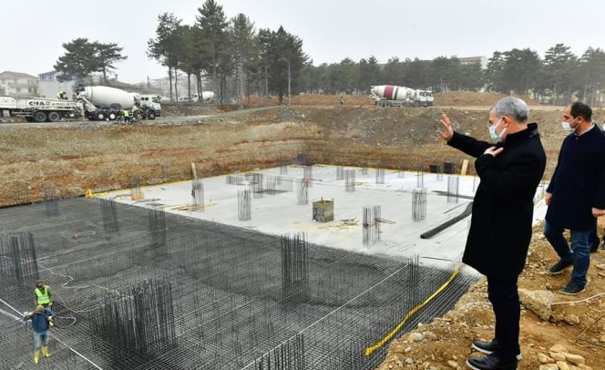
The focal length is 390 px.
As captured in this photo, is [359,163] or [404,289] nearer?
[404,289]

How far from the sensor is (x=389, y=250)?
786cm

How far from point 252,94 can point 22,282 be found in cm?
5870

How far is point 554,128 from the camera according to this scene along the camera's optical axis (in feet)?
69.1

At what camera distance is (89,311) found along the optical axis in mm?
5414

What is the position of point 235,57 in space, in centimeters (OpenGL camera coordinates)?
(-641, 1217, -3763)

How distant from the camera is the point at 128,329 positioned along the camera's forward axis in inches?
175

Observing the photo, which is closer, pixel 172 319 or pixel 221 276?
pixel 172 319

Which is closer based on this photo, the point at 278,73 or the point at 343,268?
the point at 343,268

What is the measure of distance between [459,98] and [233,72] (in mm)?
22898

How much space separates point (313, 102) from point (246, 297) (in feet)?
112

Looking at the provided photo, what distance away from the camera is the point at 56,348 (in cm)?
452

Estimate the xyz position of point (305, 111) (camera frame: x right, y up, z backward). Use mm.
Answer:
(235, 5393, -28897)

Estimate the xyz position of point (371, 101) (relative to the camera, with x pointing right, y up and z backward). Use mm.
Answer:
(6485, 7866, -37038)

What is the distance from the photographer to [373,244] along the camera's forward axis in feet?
26.8

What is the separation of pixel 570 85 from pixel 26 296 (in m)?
47.1

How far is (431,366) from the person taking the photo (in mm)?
2833

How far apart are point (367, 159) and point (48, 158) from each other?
14312mm

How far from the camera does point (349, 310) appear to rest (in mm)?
5296

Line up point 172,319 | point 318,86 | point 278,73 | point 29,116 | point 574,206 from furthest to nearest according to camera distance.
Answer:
1. point 318,86
2. point 278,73
3. point 29,116
4. point 172,319
5. point 574,206

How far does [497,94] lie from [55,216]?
4071 cm

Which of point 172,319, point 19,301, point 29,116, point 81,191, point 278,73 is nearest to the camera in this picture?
point 172,319

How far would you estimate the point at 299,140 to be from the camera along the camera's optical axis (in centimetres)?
2471
